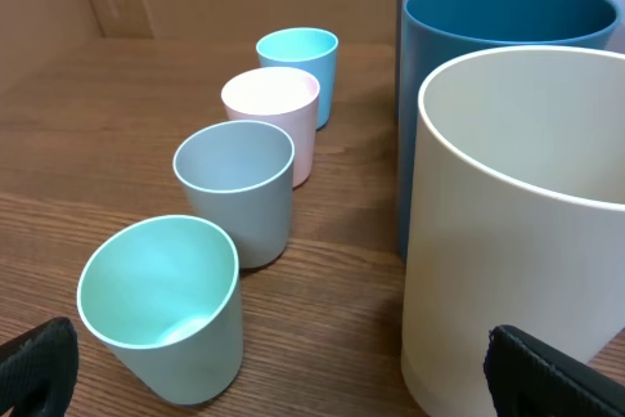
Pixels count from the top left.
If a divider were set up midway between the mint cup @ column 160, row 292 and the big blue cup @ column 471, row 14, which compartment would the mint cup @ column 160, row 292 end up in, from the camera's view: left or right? Left.
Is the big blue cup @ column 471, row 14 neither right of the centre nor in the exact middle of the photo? No.
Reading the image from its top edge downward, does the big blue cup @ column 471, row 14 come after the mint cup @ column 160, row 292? No.
